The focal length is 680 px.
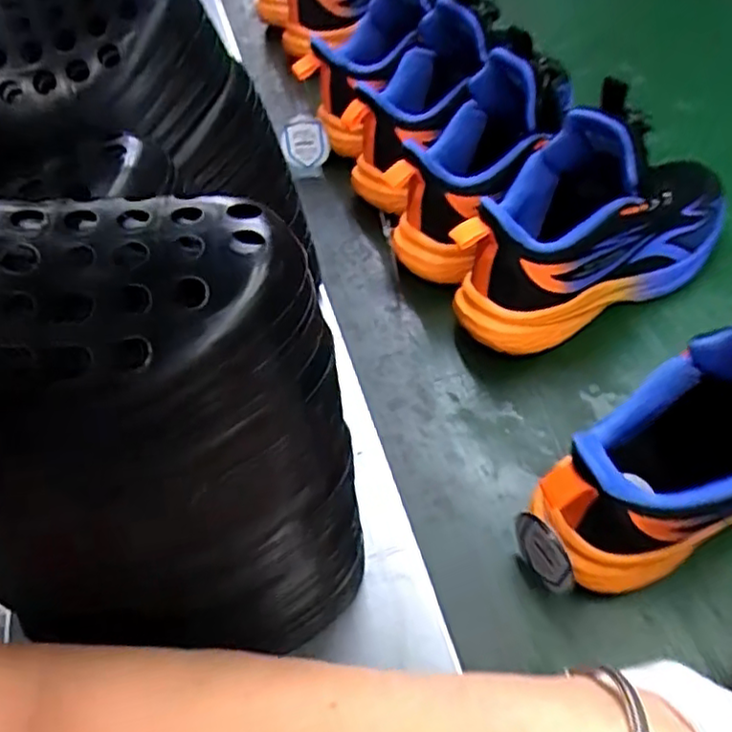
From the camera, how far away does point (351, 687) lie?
0.748 feet

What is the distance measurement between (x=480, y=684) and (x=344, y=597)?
0.145 metres

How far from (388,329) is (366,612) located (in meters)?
0.227

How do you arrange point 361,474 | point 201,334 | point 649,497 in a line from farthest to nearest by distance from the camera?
point 361,474 → point 649,497 → point 201,334

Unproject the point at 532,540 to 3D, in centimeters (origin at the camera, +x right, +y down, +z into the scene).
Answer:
(9.5, 9.9, 38.7)

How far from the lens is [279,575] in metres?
0.311

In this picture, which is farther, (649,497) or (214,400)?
(649,497)

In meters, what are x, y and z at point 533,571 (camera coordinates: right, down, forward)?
(0.099, 0.122, 0.401)

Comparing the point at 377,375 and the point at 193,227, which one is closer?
the point at 193,227

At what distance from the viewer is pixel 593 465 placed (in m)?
0.316

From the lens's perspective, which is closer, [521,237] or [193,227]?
[193,227]

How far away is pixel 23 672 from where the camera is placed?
0.230 meters

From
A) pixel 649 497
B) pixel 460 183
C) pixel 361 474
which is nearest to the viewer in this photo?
pixel 649 497

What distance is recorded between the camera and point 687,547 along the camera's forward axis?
1.230ft

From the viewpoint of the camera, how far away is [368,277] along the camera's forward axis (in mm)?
566

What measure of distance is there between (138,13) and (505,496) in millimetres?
344

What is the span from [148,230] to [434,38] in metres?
0.462

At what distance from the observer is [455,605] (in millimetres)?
407

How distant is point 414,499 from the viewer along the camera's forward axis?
439mm

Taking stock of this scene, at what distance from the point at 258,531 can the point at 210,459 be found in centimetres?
5.3

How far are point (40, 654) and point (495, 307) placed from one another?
0.337m

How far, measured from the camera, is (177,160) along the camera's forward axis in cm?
39.4

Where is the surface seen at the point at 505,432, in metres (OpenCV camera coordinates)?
(0.095, 0.045, 0.460)
